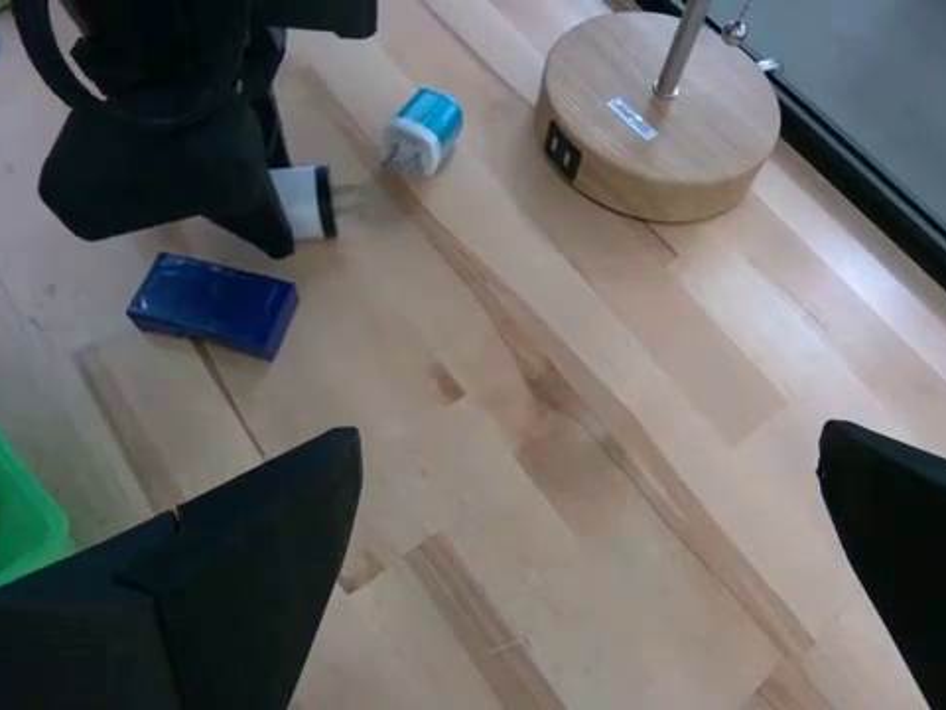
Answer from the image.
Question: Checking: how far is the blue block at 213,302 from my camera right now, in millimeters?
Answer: 279 mm

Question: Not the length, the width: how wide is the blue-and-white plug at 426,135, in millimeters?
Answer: 35 mm

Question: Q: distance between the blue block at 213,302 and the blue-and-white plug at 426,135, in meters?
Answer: 0.131 m

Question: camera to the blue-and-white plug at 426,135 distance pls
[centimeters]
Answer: 32.7 cm

